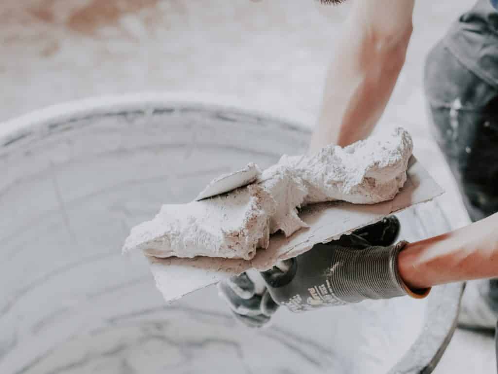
Which object, the ribbed glove cuff at x=371, y=274 or the plastering trowel at x=291, y=246, has the longer longest side?
Answer:
plastering trowel
Which object, the black work glove or the gray plaster lump, has the longer longest side?
Answer:
gray plaster lump
how wide the plastering trowel at x=291, y=246 is? (in m)
Answer:
0.119
What's the 3D distance the black work glove at x=323, y=276 to the ribbed glove cuff at x=371, y=274? (in m)
Answer:
0.063
